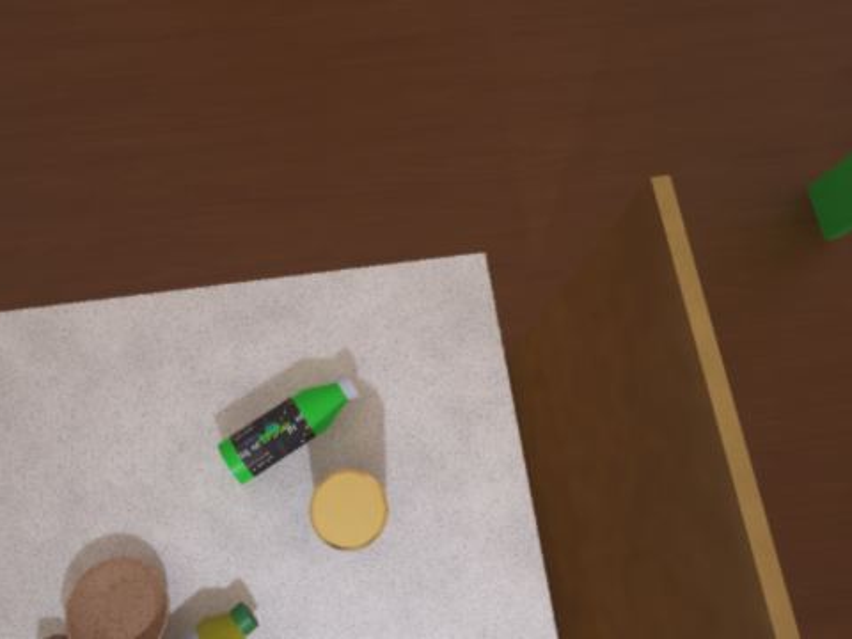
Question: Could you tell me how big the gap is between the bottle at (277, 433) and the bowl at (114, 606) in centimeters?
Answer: 11.9 cm

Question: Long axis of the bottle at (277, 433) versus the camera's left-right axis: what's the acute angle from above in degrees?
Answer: 35 deg

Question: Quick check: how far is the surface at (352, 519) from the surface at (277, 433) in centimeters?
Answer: 13.1 cm

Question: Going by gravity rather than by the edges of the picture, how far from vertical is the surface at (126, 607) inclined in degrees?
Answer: 90 deg

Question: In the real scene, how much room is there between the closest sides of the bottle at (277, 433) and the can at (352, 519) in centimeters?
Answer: 4.8 cm

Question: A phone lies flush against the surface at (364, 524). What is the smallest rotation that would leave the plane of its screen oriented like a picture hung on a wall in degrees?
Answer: 90 deg

